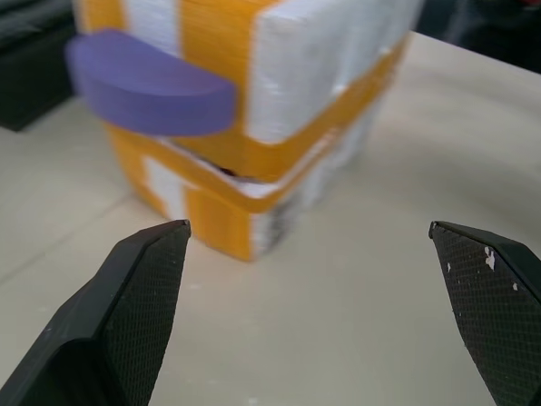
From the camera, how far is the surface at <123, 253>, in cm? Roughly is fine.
7 centimeters
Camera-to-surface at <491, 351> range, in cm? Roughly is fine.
7 centimeters
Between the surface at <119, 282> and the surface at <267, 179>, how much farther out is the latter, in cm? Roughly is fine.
16 centimeters
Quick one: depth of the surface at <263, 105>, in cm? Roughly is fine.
18 centimeters
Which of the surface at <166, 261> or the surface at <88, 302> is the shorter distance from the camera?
the surface at <88, 302>
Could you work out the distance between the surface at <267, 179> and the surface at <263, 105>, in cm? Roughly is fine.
6 centimeters
